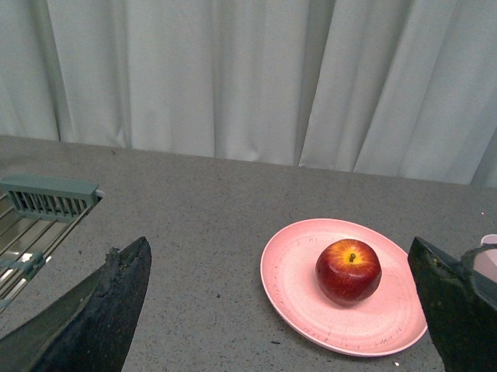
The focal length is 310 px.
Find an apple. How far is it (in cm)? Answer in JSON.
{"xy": [347, 266], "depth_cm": 37.8}
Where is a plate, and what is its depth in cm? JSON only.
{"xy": [382, 325], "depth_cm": 38.8}
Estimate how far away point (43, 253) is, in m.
0.510
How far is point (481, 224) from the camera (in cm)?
59.2
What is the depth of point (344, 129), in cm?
67.7
